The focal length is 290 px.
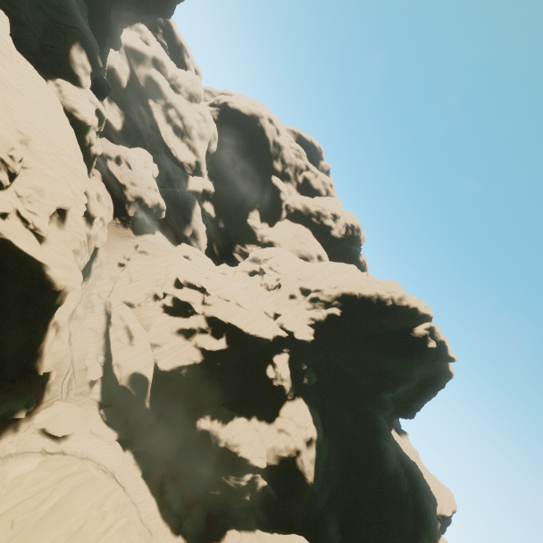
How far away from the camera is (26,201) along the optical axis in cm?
2012

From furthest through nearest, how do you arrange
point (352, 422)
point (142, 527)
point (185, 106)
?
point (185, 106), point (352, 422), point (142, 527)

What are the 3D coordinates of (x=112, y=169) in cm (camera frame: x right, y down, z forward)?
(-2938, -1889, 5325)

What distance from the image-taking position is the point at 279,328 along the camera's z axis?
44157mm

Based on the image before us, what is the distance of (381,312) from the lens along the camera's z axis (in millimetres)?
44655

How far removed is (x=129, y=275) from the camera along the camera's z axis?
142ft

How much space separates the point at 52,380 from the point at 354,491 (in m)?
45.2

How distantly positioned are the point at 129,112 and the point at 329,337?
75.2 metres

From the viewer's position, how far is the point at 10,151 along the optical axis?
61.1 ft

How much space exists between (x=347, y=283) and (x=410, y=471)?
36.4 m

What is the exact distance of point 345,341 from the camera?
46.2m

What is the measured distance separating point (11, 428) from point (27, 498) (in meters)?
8.11

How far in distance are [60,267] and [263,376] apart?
27.2 metres

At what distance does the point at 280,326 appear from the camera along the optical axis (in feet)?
145

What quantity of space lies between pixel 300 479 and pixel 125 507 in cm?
2273

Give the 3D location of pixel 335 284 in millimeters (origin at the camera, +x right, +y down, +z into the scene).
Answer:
(10759, 2181, 47658)

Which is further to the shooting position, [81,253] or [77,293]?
[81,253]

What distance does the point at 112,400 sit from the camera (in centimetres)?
3389

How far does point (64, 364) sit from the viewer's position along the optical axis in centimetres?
3019

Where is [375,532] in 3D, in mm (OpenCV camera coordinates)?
(15171, 37944, 41549)

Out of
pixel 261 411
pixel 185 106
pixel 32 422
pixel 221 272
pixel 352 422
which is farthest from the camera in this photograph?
pixel 185 106

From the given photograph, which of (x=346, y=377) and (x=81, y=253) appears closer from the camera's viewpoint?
(x=81, y=253)

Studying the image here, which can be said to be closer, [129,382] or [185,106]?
[129,382]
